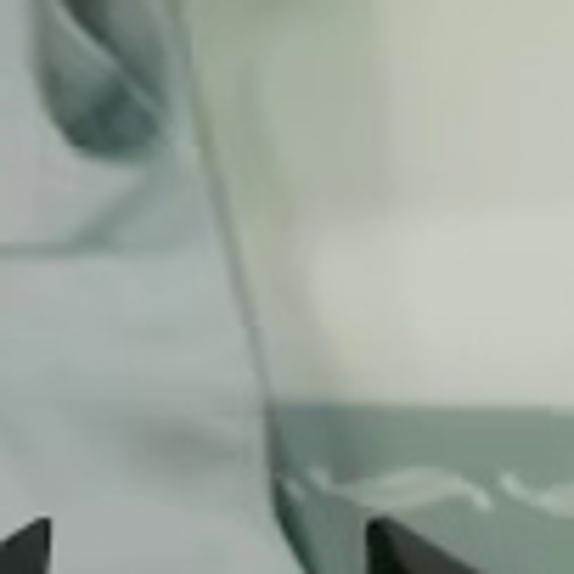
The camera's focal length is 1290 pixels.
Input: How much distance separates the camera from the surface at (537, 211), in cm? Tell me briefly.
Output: 21.4 centimeters.
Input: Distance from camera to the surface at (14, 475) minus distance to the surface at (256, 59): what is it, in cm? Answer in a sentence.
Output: The surface at (14, 475) is 7.8 centimeters farther back.
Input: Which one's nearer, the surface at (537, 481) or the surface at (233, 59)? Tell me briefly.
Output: Should be the surface at (233, 59).
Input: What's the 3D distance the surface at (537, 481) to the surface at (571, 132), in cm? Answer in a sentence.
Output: It's about 7.5 centimeters.
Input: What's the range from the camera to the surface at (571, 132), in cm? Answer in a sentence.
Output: I'd say 20.4 centimeters.
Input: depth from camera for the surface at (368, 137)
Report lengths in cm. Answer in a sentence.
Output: It's about 21.4 centimeters away.
